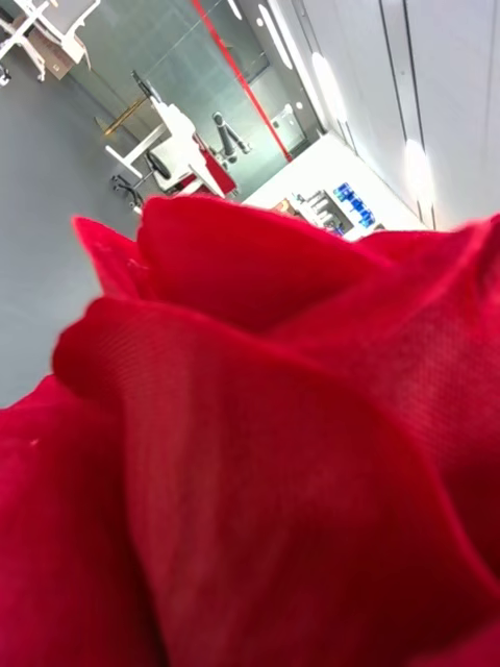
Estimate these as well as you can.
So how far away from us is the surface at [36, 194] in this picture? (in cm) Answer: 270.4 centimetres
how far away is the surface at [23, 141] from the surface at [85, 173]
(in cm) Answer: 64.1 centimetres
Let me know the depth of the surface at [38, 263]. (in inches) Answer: 90.2 inches
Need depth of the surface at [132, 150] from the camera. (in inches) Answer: 179.9 inches
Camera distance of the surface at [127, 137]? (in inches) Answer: 188.5 inches
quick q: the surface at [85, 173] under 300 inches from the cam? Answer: yes
